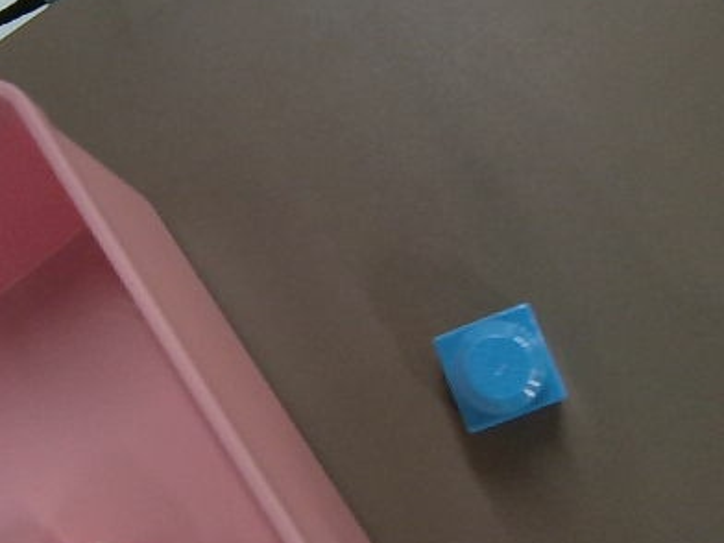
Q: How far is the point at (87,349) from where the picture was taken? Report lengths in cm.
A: 33cm from the camera.
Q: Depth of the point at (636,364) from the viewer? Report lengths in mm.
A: Close to 296mm.
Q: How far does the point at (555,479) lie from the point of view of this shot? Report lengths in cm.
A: It's roughly 29cm from the lens.
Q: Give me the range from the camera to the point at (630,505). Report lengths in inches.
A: Depth: 11in.
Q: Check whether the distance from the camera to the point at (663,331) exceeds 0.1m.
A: yes
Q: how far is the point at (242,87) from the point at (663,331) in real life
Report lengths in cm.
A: 18cm
